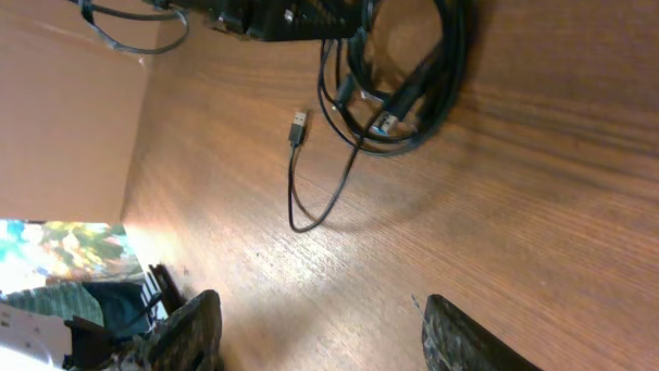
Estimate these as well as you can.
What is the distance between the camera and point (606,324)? Its depth is about 158 mm.
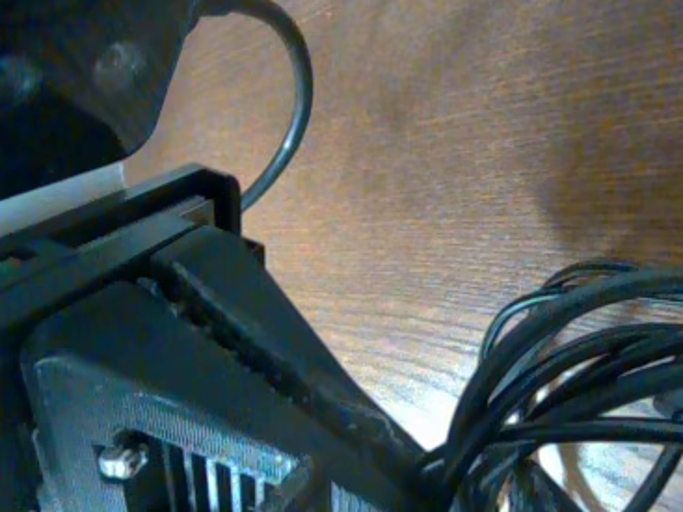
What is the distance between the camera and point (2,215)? Its depth is about 126 mm.
